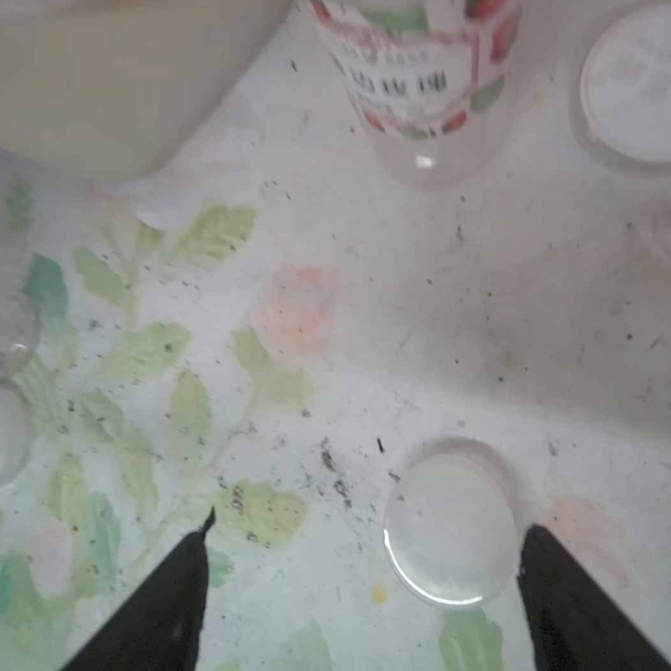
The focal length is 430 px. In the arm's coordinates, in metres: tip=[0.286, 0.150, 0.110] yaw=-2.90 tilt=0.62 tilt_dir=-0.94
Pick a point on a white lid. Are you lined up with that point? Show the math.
White lid: at (669, 80)
Spot straight below the gripper: (423, 449)
Gap right in the image ≈ 0.103 m
Gap up in the image ≈ 0.145 m
Image right, in the arm's axes = (cos(yaw), sin(yaw)) = (cos(-2.90), sin(-2.90)) = (-0.971, -0.239)
Image up, in the arm's axes = (-sin(yaw), cos(yaw)) = (0.239, -0.971)
Move = gap right * image right + gap up * image up = 0.103 * (-0.971, -0.239) + 0.145 * (0.239, -0.971) = (-0.065, -0.165) m
Target = tip + move = (0.286, 0.150) + (-0.065, -0.165) = (0.221, -0.015) m
Length of the move = sqrt((-0.065)^2 + (-0.165)^2) = 0.177 m
Lined up (within 0.02 m)? 0.177 >= 0.02, so no
